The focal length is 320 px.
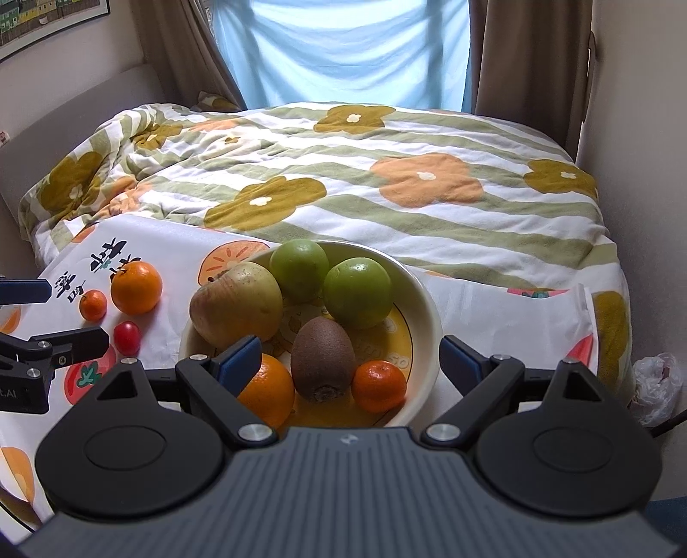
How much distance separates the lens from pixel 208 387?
2.88 inches

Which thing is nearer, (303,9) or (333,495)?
(333,495)

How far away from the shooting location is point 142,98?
4.238ft

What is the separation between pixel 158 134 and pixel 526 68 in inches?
61.62

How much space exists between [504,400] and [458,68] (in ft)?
5.018

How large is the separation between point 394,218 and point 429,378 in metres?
0.503

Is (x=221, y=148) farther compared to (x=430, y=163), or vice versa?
(x=221, y=148)

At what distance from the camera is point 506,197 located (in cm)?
69.3

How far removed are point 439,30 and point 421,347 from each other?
1.438m

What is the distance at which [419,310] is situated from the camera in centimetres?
24.3

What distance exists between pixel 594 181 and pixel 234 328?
100.7 centimetres

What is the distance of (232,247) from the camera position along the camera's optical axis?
0.359 meters

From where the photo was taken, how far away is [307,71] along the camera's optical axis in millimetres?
1388

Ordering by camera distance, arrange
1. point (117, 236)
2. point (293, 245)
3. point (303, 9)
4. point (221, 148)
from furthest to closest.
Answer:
1. point (303, 9)
2. point (221, 148)
3. point (117, 236)
4. point (293, 245)

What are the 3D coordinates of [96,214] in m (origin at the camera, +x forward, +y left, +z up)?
(0.850, 0.868, 0.170)

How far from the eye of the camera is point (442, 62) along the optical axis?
1.201m

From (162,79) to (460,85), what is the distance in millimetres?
1628

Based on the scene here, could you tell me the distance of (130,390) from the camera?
0.072 metres

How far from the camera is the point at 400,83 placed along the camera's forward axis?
4.342ft

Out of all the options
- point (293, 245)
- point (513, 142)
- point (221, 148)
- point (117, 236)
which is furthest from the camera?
point (221, 148)

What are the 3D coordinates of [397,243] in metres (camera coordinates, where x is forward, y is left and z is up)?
(0.612, -0.097, 0.039)

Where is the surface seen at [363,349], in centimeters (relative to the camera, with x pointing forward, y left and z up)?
(24.5, -1.3, -6.7)

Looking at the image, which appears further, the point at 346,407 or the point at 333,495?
the point at 346,407
